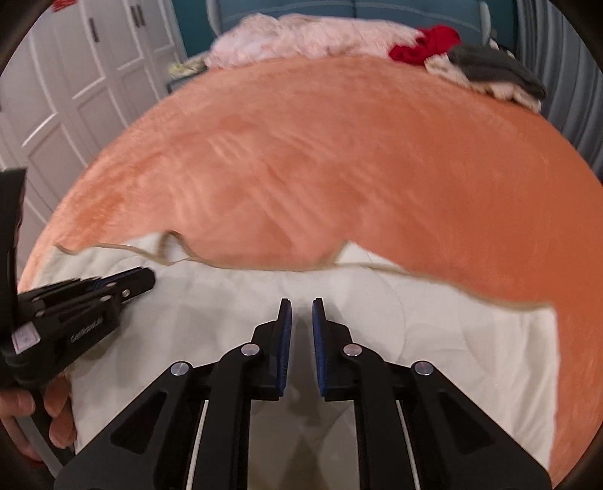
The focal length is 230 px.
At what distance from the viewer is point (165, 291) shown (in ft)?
0.53

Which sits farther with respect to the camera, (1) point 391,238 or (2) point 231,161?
(2) point 231,161

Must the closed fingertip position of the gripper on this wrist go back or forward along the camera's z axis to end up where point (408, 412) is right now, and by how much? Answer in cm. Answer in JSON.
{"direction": "back", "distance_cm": 7.6}

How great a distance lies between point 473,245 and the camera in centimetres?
18.5

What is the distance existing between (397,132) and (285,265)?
28.3 centimetres

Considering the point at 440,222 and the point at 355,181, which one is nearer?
the point at 440,222

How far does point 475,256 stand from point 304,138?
0.28 meters

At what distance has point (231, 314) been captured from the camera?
147 mm

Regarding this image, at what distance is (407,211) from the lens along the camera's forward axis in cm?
22.0

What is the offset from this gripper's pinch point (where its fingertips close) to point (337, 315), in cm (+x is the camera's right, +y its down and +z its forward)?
(2.1, 0.7, 0.8)

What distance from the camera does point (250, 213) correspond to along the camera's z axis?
0.24m

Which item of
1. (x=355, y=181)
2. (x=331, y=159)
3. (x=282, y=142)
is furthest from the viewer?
(x=282, y=142)

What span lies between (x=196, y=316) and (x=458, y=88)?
36.32 inches

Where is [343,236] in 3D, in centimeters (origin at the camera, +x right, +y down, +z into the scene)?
(3.8, -0.7, 21.1)

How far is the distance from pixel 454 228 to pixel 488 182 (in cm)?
12.9

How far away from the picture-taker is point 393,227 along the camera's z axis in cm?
21.0

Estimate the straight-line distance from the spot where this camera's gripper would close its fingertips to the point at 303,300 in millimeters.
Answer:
16

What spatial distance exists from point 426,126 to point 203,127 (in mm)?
443

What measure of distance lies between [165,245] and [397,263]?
0.22 meters

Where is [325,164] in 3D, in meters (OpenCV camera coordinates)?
(0.029, -0.099, 0.278)

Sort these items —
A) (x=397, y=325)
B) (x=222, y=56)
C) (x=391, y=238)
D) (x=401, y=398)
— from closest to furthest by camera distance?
(x=401, y=398) → (x=397, y=325) → (x=391, y=238) → (x=222, y=56)

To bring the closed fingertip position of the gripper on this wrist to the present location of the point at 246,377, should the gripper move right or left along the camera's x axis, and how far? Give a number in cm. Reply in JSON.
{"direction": "left", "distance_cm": 1.9}

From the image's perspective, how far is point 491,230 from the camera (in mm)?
192

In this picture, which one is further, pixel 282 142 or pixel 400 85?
pixel 400 85

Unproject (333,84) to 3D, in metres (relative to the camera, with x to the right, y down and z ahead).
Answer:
(0.082, -0.417, 0.497)

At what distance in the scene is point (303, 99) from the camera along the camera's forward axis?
43.5 centimetres

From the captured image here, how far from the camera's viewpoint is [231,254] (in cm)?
21.4
